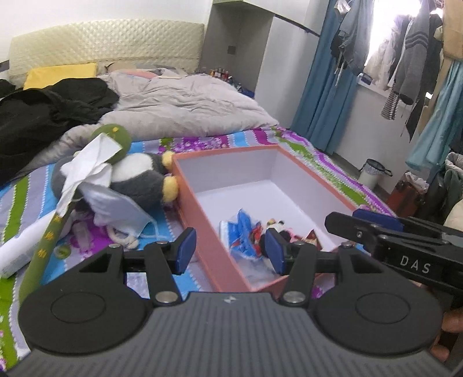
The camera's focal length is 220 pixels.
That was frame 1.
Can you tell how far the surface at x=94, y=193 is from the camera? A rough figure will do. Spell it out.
Thirteen inches
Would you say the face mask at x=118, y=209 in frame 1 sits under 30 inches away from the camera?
Yes
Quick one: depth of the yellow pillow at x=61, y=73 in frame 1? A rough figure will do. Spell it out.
Forty-three inches
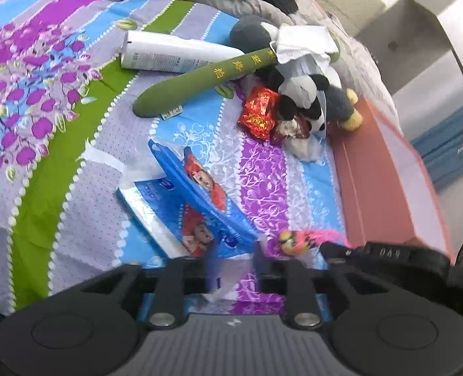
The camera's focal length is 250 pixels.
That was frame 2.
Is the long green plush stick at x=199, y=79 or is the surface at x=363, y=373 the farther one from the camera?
The long green plush stick at x=199, y=79
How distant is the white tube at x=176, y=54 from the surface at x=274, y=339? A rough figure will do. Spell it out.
Fourteen inches
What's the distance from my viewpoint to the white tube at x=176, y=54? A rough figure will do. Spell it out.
Twelve inches
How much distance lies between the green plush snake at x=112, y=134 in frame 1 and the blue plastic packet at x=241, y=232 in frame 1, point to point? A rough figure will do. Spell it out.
Thirteen inches
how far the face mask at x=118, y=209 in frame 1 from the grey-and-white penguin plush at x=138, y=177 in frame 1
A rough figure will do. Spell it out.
Three inches
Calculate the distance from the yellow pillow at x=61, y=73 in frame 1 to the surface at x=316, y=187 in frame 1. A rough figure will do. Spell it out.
Seventy-two inches
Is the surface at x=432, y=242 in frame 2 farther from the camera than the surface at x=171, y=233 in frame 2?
Yes
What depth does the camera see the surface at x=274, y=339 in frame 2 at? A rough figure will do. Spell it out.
Two inches
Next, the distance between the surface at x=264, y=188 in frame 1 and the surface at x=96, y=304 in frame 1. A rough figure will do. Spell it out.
Twenty-three inches
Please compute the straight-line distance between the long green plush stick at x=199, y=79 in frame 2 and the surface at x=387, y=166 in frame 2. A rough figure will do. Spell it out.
Thirteen inches
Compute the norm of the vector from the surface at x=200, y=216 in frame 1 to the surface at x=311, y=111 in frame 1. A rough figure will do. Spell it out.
Ninety-four inches
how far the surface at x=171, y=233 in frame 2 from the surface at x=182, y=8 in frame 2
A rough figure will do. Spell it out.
Twenty inches
